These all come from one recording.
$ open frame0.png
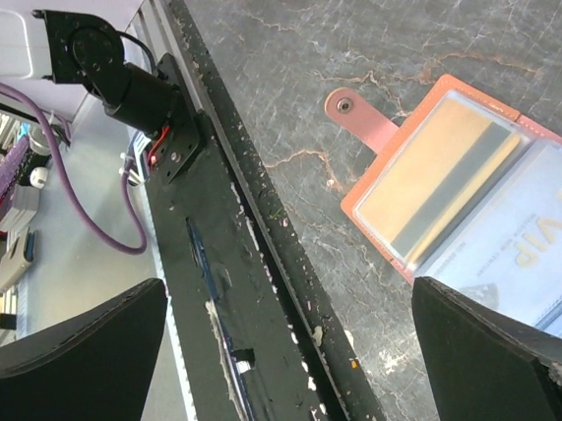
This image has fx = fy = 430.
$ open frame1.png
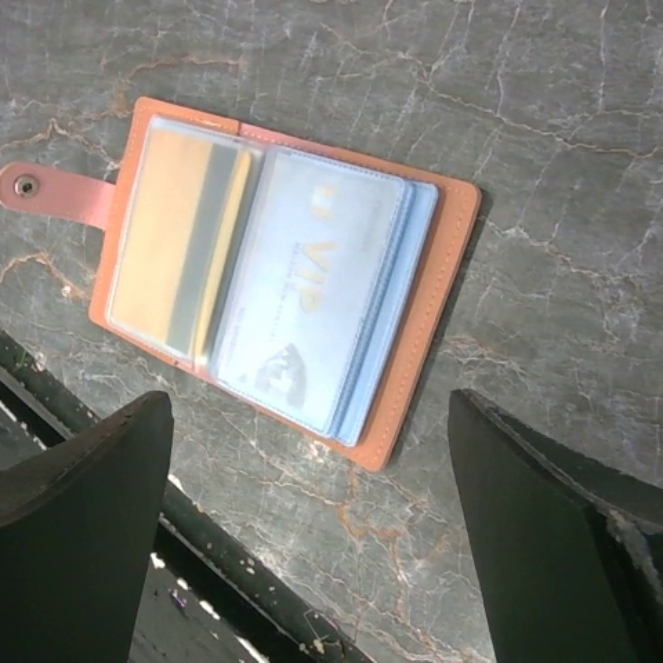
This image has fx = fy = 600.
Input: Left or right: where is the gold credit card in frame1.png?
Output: left
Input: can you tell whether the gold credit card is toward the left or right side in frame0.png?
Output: right
